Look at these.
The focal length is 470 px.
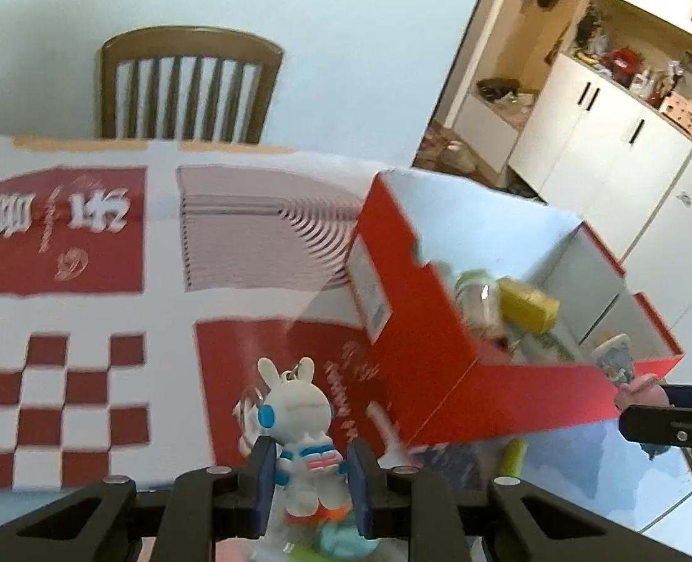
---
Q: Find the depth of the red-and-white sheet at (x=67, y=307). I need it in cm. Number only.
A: 33
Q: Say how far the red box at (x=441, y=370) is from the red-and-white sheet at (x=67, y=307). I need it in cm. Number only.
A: 29
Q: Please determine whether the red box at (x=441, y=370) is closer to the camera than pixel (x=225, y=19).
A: Yes.
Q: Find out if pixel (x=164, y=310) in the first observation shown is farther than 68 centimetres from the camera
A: No.
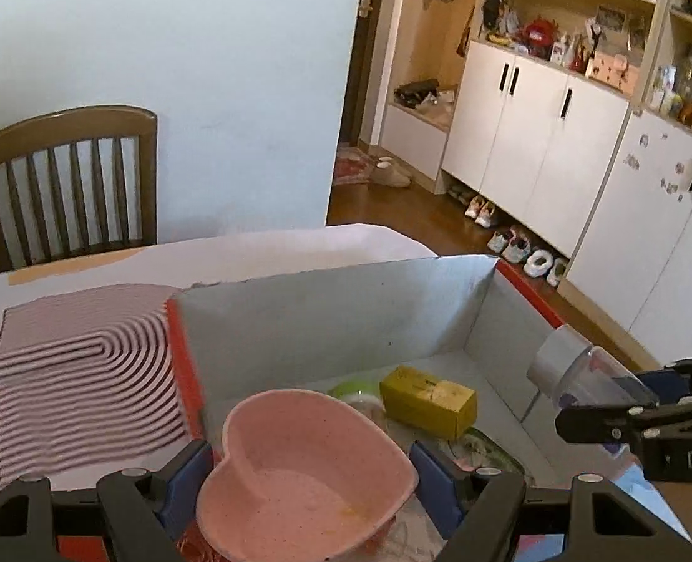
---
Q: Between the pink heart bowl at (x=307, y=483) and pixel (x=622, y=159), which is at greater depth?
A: pixel (x=622, y=159)
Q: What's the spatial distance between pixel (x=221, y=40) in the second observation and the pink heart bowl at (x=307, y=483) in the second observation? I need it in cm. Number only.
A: 112
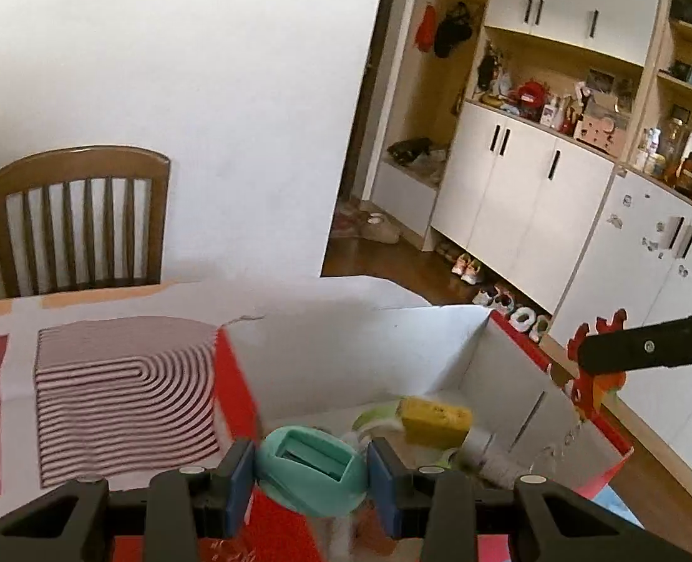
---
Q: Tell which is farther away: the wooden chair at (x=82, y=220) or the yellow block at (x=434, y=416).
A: wooden chair
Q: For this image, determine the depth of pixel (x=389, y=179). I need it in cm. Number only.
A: 312
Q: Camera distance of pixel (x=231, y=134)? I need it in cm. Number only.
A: 117
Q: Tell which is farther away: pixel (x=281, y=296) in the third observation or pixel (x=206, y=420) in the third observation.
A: pixel (x=281, y=296) in the third observation
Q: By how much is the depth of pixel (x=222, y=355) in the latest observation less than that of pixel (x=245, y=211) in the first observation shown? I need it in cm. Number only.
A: 15
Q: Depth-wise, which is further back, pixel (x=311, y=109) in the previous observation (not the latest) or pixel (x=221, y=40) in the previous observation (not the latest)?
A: pixel (x=311, y=109) in the previous observation (not the latest)
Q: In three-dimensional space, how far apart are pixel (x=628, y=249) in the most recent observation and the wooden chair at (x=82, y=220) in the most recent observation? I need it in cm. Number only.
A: 201
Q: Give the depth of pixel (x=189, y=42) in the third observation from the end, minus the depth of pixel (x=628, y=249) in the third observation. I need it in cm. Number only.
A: -76
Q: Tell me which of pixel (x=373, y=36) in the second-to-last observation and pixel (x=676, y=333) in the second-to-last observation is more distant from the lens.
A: pixel (x=373, y=36) in the second-to-last observation
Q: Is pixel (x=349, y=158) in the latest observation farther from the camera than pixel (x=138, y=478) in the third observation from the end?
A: Yes.
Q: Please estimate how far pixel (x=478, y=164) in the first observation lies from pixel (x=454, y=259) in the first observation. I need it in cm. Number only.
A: 269
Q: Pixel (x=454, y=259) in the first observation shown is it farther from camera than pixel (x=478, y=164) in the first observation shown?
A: No.
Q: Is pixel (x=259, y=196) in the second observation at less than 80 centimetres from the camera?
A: No.
